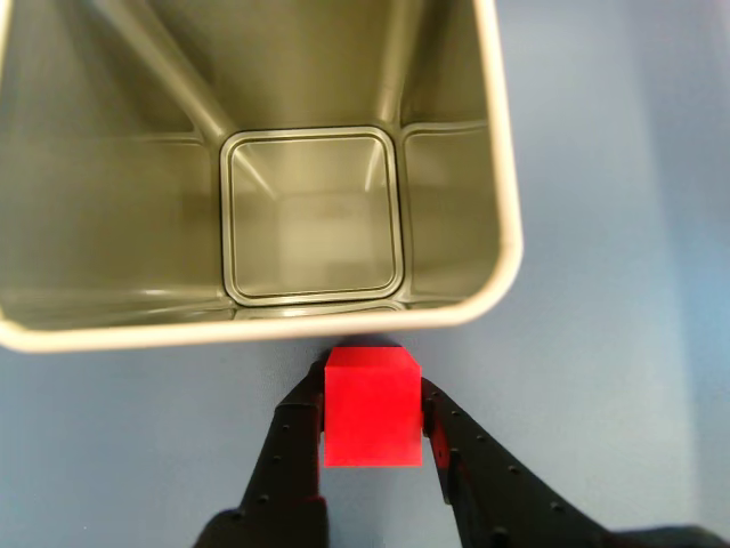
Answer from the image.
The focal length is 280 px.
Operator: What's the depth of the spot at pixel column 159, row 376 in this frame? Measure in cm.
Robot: 14.4cm.
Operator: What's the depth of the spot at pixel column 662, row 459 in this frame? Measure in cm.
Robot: 15.0cm.
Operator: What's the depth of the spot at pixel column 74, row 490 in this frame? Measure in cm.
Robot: 14.4cm.
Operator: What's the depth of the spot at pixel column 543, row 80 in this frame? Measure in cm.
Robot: 14.9cm.
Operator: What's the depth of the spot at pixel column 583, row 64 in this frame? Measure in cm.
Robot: 15.0cm.
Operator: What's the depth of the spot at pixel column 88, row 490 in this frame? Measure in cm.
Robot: 14.4cm.
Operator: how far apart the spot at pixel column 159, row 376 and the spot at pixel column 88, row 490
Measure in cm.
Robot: 7.4cm.
